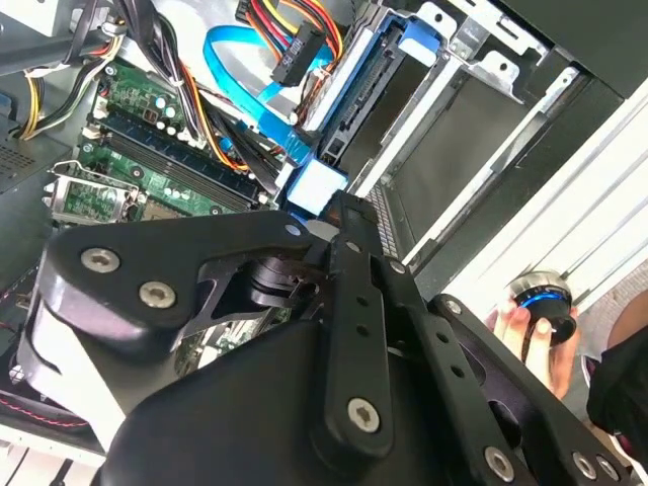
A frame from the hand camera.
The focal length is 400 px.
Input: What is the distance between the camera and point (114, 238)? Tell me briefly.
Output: Close to 7.6 centimetres.
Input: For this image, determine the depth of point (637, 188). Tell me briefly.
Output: Looks like 37.7 centimetres.
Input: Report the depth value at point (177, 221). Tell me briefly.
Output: About 9.0 centimetres from the camera.
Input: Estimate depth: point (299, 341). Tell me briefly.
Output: 8.1 centimetres, roughly.
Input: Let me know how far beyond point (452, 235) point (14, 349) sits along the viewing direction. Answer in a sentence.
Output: It's 12.8 centimetres farther away.
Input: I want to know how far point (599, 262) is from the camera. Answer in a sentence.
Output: I'd estimate 42.2 centimetres.
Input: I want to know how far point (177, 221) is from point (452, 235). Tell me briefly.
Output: roughly 14.8 centimetres
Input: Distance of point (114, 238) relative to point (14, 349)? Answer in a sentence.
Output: They're about 34.5 centimetres apart.
